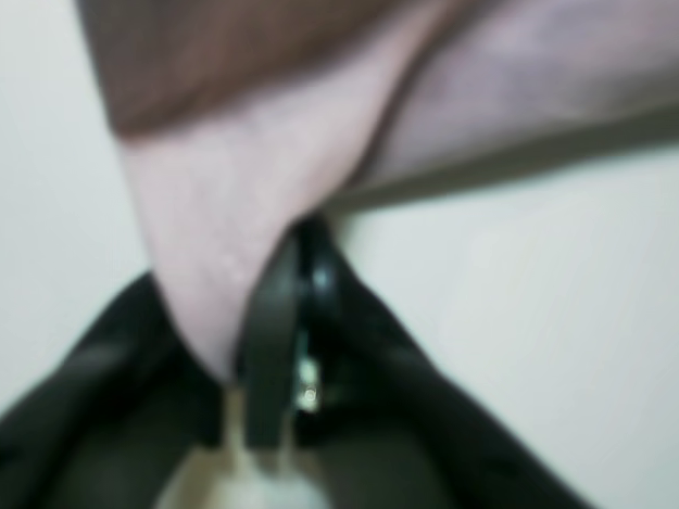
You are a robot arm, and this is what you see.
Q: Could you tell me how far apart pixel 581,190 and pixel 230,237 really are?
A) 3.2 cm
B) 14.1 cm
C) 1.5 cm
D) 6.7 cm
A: D)
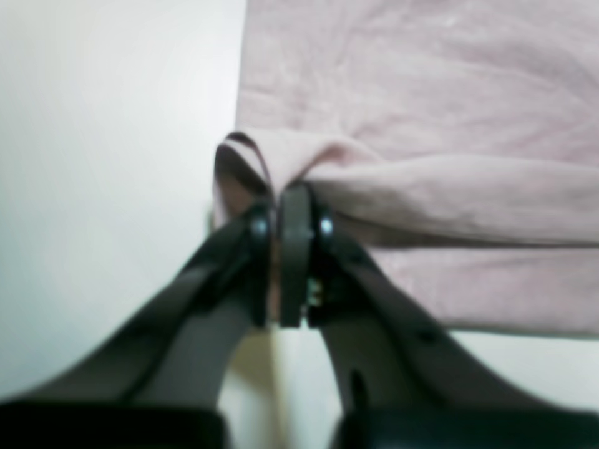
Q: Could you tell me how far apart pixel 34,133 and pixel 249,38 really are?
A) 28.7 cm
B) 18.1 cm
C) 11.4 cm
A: C)
